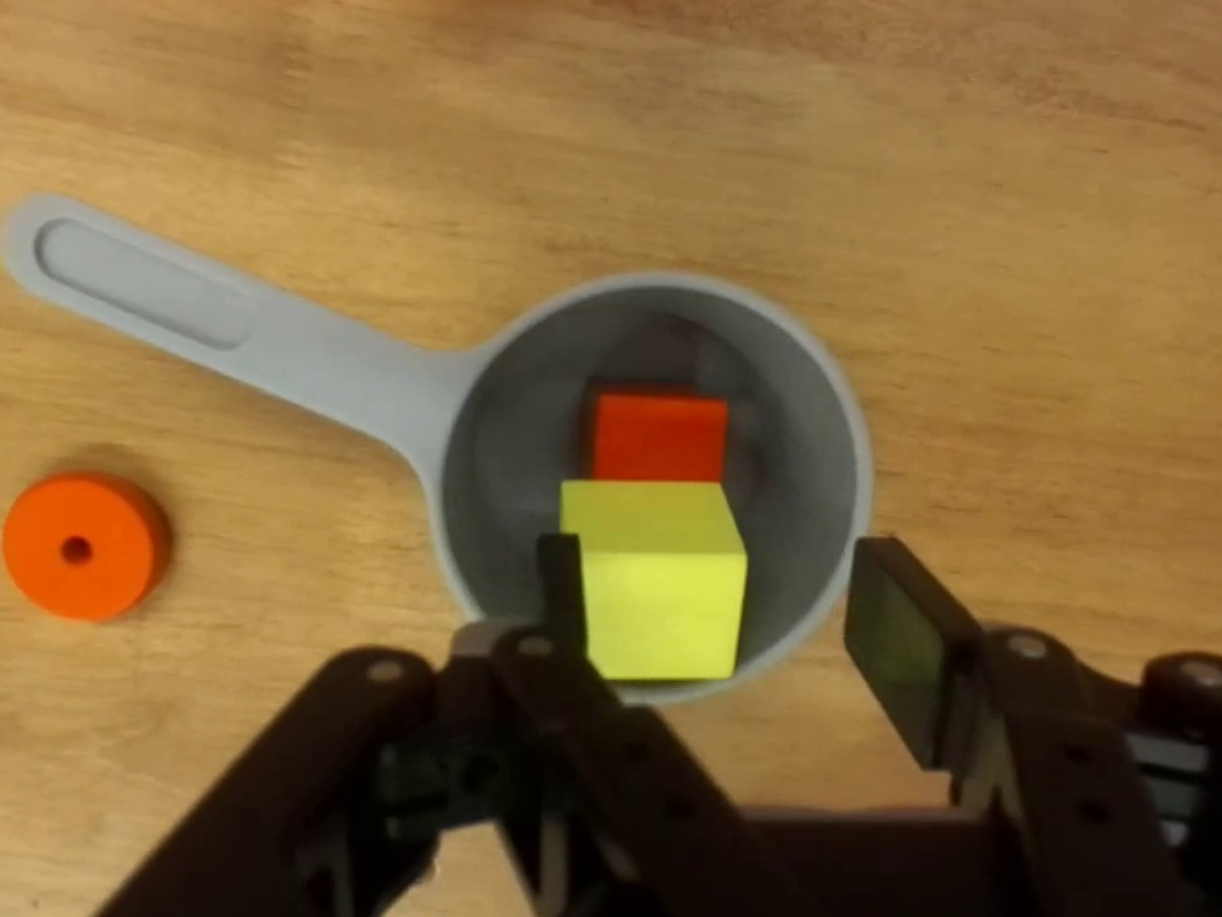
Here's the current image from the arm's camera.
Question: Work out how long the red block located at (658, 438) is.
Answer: Somewhere around 3 cm.

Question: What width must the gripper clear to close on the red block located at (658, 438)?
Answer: About 2 cm.

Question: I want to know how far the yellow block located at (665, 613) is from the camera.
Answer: Maybe 19 cm.

